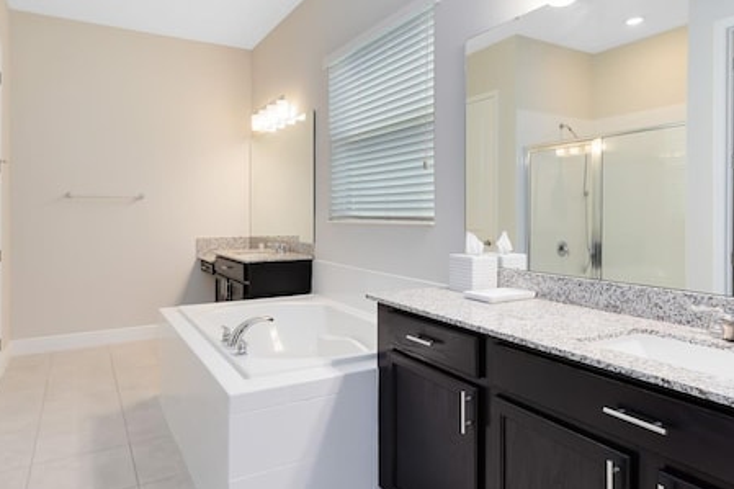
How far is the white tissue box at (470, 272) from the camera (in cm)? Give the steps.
Opposite edges: (448, 272), (498, 272)
Physical size ≈ 20.0 cm
Size in the image = 498 − 448 = 50 px
Focal length ≈ 480 px
Distance from the camera = focal length × physical size ÷ size in the image = 480 × 20.0 ÷ 50 = 192.0 cm
